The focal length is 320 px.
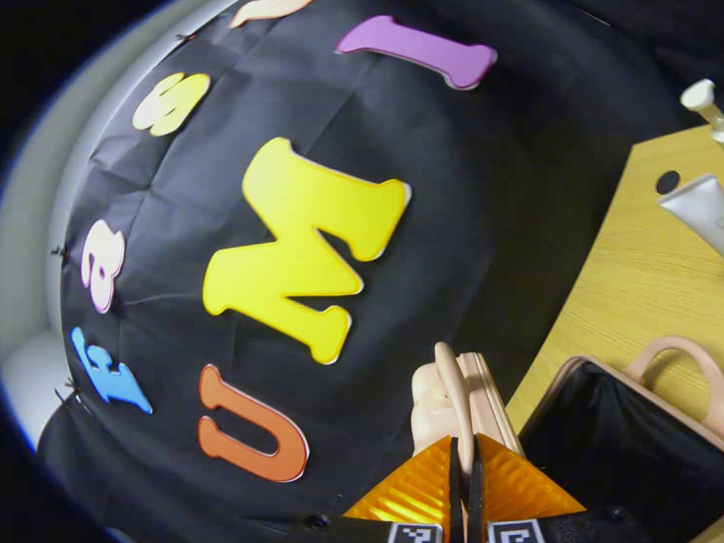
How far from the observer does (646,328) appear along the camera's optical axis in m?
0.251

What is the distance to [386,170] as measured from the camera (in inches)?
17.79

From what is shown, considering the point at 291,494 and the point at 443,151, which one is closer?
the point at 443,151

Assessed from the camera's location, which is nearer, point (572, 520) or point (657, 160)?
point (572, 520)

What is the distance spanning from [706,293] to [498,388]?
37.3 cm

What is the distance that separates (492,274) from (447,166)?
0.658 feet

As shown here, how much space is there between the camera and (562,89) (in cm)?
38.9

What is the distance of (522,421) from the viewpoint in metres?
0.410

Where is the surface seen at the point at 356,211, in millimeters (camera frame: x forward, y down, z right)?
(461, -101, -12)

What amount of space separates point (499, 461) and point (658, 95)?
0.785 meters

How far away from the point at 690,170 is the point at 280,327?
0.703m

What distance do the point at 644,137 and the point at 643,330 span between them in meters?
0.459

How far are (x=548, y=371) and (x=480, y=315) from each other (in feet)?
0.530

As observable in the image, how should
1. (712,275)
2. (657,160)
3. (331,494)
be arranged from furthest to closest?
1. (331,494)
2. (657,160)
3. (712,275)

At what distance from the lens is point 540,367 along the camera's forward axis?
0.434 metres

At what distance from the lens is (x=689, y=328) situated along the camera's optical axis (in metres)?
0.186

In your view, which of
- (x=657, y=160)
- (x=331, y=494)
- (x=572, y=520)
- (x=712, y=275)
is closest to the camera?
(x=572, y=520)

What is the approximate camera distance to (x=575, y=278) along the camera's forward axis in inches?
16.63

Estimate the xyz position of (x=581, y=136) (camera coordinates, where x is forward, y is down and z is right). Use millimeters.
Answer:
(395, -286, 348)

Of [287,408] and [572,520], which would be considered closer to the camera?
[572,520]

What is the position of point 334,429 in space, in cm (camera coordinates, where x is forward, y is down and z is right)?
(50.0, 31.3, -7.0)

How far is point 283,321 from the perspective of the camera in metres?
0.497

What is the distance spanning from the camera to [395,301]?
461 mm
